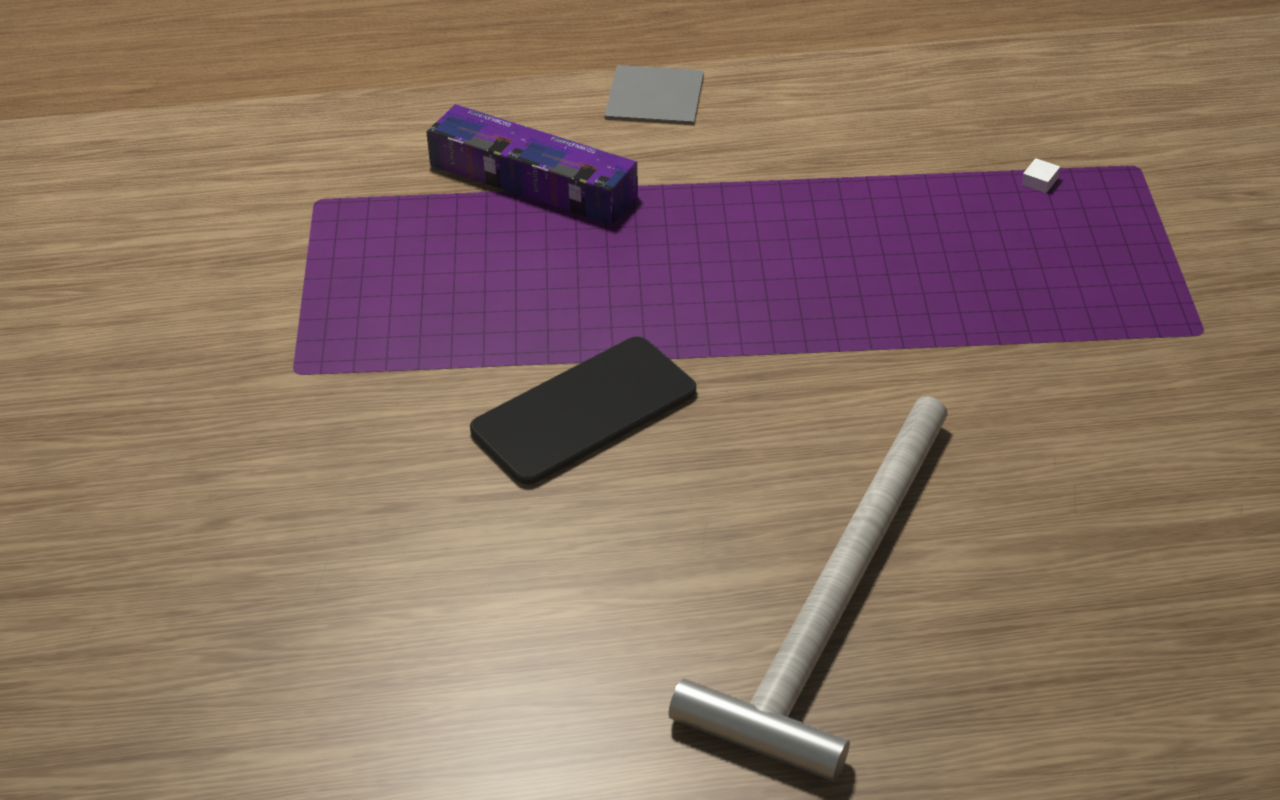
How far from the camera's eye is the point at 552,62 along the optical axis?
3.121 meters

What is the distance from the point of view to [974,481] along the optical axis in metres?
1.336

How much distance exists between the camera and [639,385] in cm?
140.0

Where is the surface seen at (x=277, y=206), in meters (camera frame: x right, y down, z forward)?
(-0.301, -0.160, 1.576)

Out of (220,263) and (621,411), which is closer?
(621,411)

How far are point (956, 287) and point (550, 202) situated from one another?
1.114 feet

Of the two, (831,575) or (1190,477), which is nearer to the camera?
(831,575)

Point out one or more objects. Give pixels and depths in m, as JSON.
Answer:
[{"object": "phone", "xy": [582, 409], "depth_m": 1.383}, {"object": "block", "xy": [1040, 175], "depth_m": 1.569}]

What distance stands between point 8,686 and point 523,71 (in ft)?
6.654

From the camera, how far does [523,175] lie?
1.562 metres

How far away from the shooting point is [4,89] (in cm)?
309.0

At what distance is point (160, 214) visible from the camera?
157.0cm

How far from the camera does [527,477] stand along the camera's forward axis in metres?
1.335

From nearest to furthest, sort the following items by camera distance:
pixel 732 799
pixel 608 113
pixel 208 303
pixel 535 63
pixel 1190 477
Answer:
pixel 732 799
pixel 1190 477
pixel 208 303
pixel 608 113
pixel 535 63

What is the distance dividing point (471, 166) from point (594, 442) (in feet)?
1.110

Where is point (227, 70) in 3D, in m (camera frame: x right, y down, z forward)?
(-0.677, -0.541, 3.119)

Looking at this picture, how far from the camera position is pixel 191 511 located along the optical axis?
1.328 meters

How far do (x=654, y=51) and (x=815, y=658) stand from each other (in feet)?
6.802
